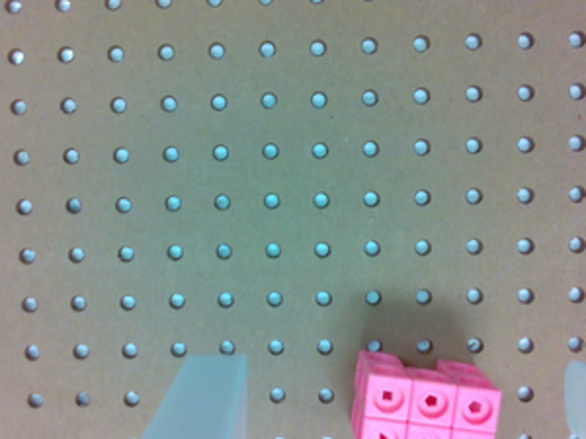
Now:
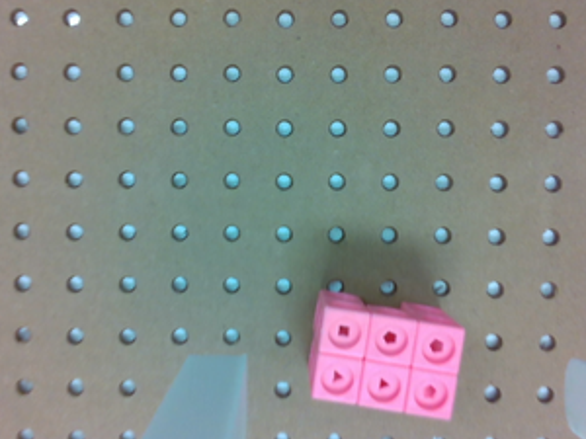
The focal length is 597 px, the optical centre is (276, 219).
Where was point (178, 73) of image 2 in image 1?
[220, 152]
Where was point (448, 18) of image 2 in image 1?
[473, 93]
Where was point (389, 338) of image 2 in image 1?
[430, 401]
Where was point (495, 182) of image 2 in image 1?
[522, 245]
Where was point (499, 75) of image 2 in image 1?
[523, 145]
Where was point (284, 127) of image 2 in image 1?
[320, 199]
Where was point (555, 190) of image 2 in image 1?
[580, 250]
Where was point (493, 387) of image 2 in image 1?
[525, 435]
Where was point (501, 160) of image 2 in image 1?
[527, 225]
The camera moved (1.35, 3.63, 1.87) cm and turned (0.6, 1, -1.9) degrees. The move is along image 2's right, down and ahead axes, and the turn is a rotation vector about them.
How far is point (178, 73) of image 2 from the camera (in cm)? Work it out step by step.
Same point in image 1: (220, 152)
Lens distortion: small
Without the rotation = (220, 152) rotated by (-0.6, -1, 1.9) degrees = (212, 156)
Shift in y = 156 - 73 = 83 px
Pixels from centre = 156 - 219 = -63 px
Depth = (focal length * move down - pixels from centre * move ahead) / shift = (597 * 3.63 - (-63) * 1.87) / 83 = (2167.11 - (-117.81)) / 83 = 2284.92 / 83 = 27.5 cm
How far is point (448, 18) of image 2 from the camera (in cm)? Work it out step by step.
Same point in image 1: (473, 93)
Lens distortion: small
Without the rotation = (473, 93) rotated by (-0.6, -1, 1.9) degrees = (465, 107)
Shift in y = 107 - 18 = 89 px
Pixels from centre = 107 - 219 = -112 px
Depth = (focal length * move down - pixels from centre * move ahead) / shift = (597 * 3.63 - (-112) * 1.87) / 89 = (2167.11 - (-209.44)) / 89 = 2376.55 / 89 = 26.7 cm
